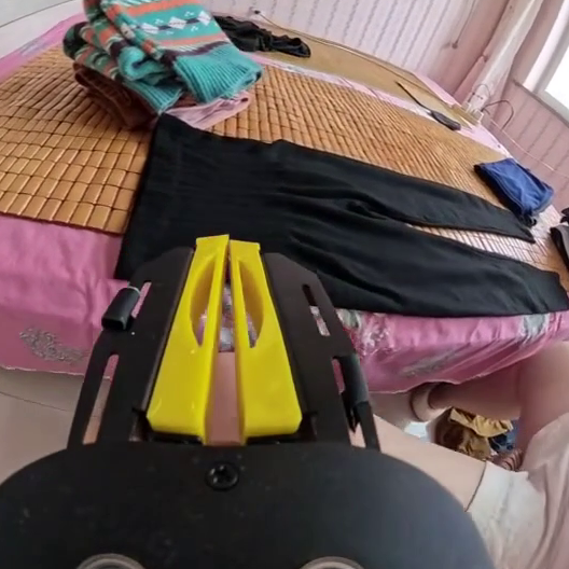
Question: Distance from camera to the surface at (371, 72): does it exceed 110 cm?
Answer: yes

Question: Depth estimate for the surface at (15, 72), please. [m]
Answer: 0.519 m

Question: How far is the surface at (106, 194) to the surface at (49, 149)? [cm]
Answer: 19.6 cm

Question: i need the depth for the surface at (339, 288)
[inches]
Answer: 18.1 in

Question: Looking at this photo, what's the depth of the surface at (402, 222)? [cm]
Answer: 64.6 cm

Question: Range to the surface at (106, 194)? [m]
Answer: 0.413 m

